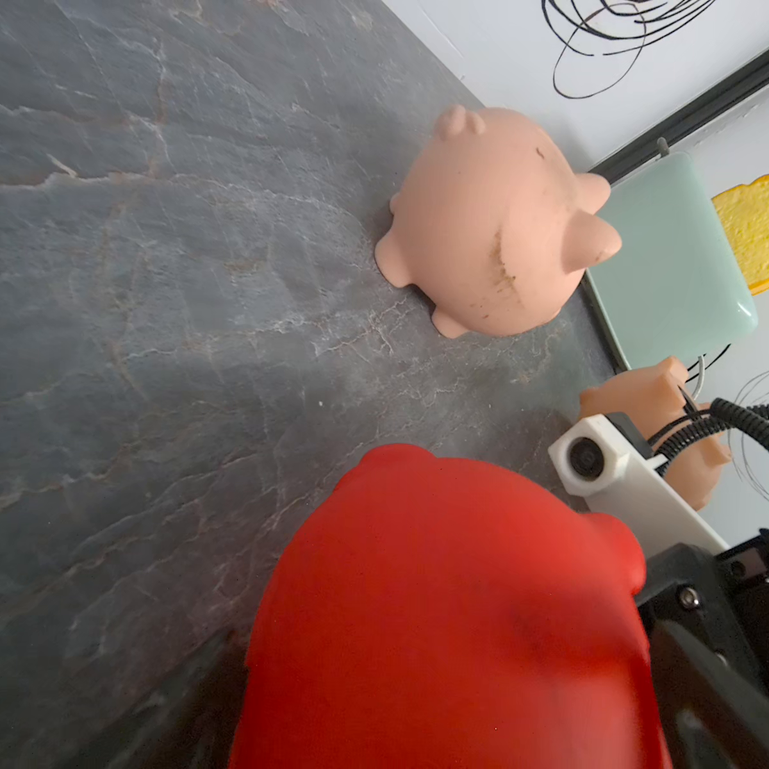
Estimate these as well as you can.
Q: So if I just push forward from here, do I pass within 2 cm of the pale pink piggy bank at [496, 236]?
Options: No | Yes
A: No
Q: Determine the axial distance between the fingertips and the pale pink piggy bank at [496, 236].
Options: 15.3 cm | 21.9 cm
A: 15.3 cm
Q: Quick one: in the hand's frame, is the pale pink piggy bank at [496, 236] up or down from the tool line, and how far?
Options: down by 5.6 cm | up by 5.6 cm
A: up by 5.6 cm
